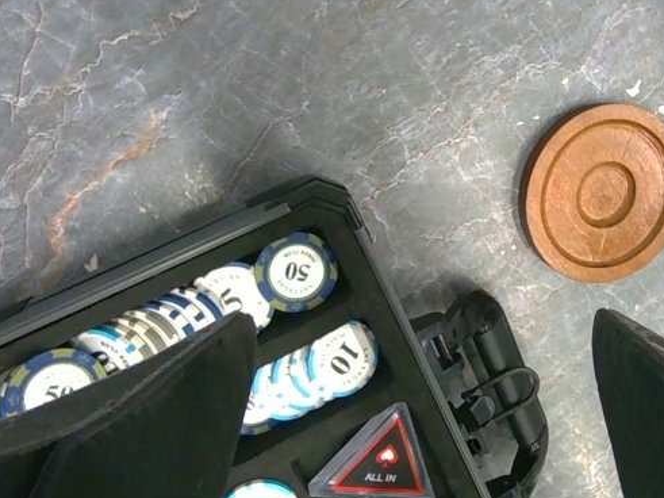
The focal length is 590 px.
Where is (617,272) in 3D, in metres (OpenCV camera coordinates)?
(0.178, 0.015, 0.342)

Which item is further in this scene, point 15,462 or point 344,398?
point 344,398

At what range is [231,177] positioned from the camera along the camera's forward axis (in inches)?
12.34

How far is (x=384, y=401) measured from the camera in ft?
0.993

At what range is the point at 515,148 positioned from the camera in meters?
0.325

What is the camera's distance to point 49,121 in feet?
0.978

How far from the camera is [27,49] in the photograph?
0.948 ft

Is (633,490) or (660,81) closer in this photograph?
(633,490)

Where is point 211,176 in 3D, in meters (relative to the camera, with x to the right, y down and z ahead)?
(-0.060, -0.037, 0.312)

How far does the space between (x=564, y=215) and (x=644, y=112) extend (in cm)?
7.6

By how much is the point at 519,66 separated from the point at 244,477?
260mm

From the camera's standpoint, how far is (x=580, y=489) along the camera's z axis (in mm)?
399

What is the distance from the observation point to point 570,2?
30.6 cm

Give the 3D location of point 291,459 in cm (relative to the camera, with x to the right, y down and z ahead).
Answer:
(-1.9, 10.7, 30.3)

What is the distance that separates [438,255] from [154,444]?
0.256 m

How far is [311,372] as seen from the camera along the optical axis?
0.295 meters

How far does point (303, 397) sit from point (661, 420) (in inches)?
8.83

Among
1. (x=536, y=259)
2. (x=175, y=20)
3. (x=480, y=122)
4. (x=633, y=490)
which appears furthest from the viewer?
(x=536, y=259)

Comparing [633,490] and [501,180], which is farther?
[501,180]

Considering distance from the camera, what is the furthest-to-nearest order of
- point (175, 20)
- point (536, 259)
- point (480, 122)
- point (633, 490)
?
point (536, 259) > point (480, 122) > point (175, 20) > point (633, 490)

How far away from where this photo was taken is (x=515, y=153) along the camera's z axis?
1.070 feet

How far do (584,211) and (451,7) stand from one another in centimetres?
14.2

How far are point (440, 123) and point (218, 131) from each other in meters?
0.116
